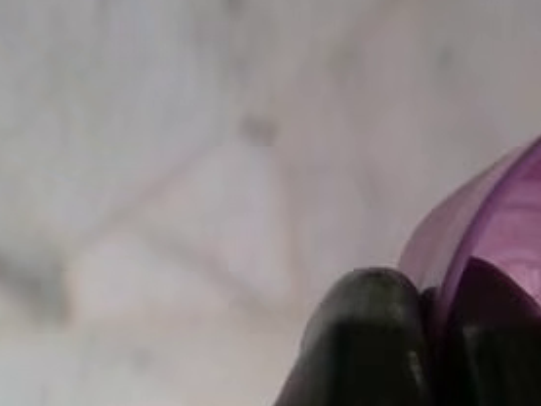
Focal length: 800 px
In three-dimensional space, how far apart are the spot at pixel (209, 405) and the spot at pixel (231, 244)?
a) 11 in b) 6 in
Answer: b
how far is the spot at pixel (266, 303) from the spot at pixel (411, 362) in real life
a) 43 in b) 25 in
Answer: b
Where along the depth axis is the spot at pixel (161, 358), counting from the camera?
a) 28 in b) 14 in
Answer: a
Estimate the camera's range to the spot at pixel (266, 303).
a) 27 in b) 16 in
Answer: a
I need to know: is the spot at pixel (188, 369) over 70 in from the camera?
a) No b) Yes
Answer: a
